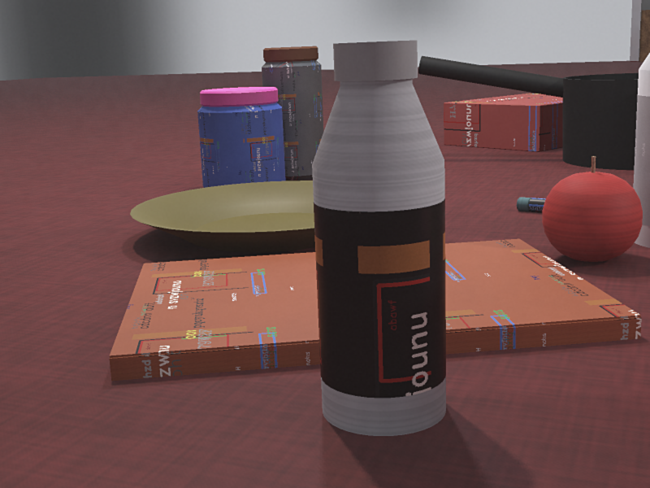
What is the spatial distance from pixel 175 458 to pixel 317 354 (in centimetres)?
9.9

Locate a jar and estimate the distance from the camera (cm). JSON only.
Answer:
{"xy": [240, 136], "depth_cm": 81.6}

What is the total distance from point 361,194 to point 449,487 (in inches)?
3.98

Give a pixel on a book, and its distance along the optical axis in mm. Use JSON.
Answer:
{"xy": [283, 314], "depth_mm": 418}

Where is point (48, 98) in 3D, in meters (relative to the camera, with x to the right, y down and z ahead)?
(-1.013, -0.534, 3.080)

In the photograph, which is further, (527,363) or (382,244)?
(527,363)

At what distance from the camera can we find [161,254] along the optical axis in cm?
60.1

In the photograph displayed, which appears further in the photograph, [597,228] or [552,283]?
[597,228]

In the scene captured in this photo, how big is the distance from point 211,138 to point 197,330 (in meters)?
0.454

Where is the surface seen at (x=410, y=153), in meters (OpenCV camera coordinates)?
(0.030, -0.031, 0.290)

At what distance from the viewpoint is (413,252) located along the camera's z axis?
0.295m

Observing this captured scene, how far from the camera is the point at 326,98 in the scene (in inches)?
94.64

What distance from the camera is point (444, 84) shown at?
9.459 feet

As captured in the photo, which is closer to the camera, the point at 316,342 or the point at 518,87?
the point at 316,342

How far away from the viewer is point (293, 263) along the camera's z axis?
1.697 feet

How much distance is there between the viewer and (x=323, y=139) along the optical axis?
0.993 ft

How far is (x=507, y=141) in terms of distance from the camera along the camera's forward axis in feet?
3.619

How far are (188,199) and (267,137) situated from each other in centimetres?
14.6

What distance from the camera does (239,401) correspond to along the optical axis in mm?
345
